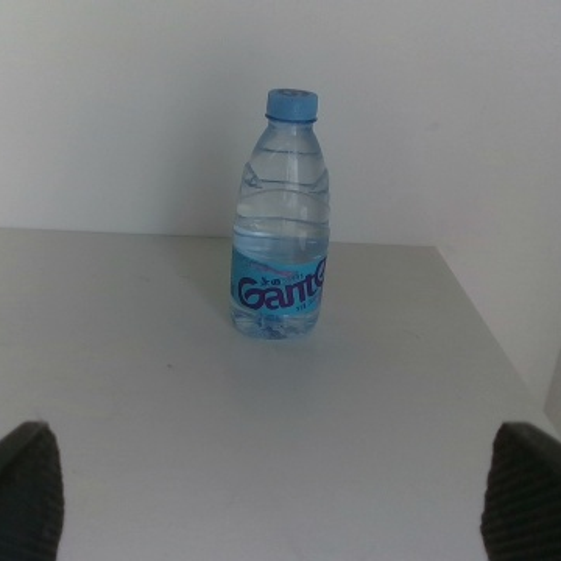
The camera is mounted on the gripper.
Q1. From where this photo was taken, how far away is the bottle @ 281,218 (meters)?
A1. 0.472 metres

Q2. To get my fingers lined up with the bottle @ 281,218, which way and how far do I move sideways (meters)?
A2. 0.019 metres right

